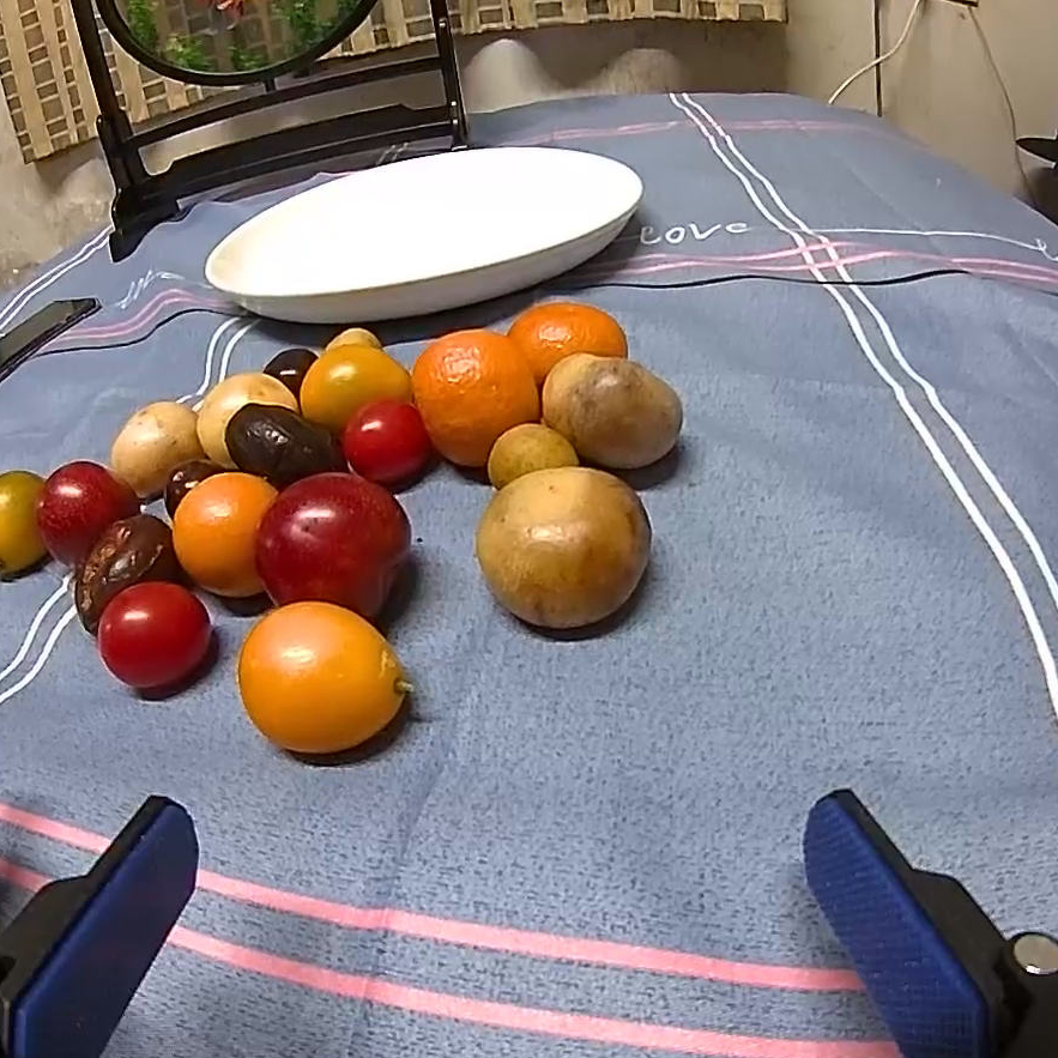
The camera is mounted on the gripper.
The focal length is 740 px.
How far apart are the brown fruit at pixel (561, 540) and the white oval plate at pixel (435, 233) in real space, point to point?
roughly 32.9 centimetres
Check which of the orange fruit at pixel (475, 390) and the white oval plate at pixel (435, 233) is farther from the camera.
Probably the white oval plate.
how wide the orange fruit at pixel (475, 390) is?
The orange fruit at pixel (475, 390): about 3.7 centimetres.
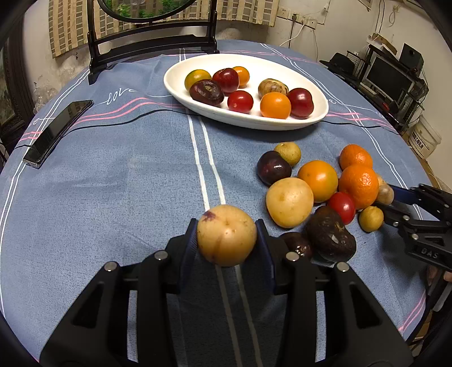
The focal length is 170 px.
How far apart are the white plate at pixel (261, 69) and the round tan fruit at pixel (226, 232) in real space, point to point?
roughly 33.1 centimetres
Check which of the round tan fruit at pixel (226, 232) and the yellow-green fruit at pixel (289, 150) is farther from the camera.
Probably the yellow-green fruit.
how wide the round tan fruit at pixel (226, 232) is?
The round tan fruit at pixel (226, 232): about 3.7 centimetres.
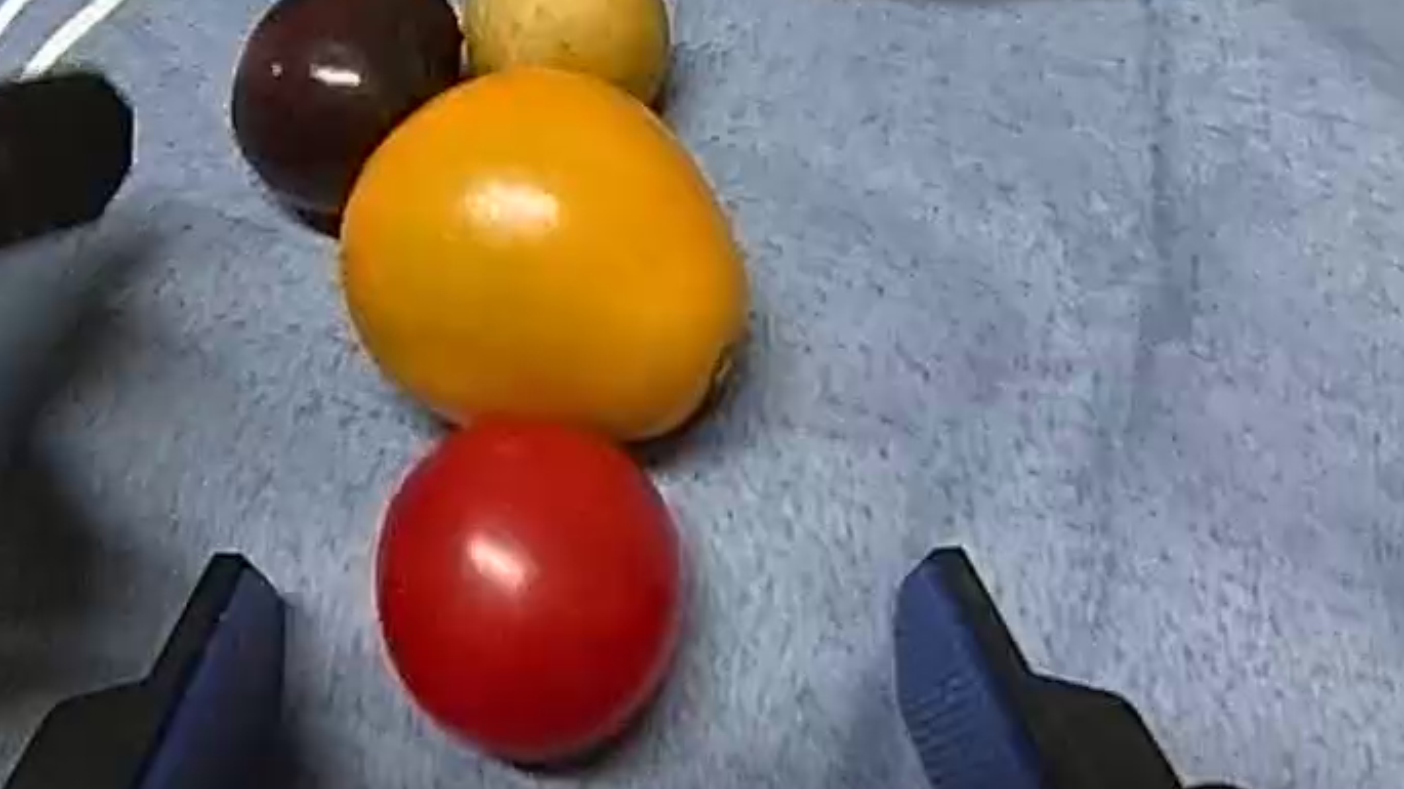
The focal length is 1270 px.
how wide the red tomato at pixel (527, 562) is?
The red tomato at pixel (527, 562): about 2.7 centimetres.
